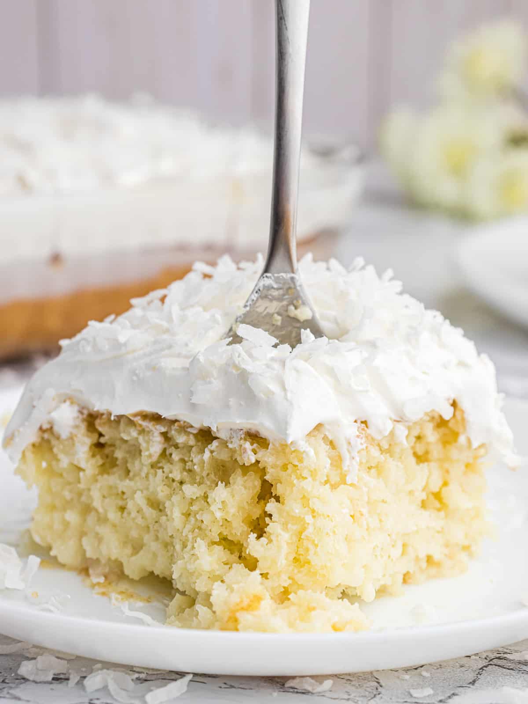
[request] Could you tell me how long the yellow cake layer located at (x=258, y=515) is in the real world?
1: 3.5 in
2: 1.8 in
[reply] 1
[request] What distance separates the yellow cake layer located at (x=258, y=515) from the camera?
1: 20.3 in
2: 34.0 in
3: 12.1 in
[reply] 3
